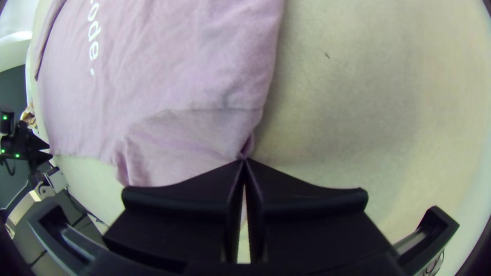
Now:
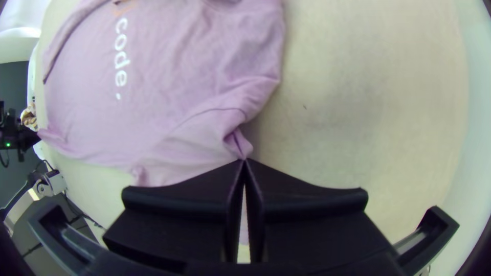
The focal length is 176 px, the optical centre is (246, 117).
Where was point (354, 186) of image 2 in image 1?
[389, 171]
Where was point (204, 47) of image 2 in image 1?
out of view
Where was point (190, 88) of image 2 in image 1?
[161, 43]
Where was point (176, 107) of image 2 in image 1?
[147, 71]
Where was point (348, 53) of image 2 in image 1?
out of view
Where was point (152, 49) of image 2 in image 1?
[122, 9]
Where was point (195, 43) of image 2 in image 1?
out of view
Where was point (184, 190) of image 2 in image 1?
on the gripper
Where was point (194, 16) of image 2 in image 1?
out of view
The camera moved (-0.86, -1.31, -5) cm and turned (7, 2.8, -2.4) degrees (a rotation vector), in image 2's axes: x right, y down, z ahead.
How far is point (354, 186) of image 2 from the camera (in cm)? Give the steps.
Same point in image 1: (389, 171)
Lens distortion: too large to triangulate
Depth by eye ≈ 14.2 cm
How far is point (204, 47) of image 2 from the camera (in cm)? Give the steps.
Same point in image 1: out of view, so can't triangulate
Depth by eye ≈ 14.6 cm
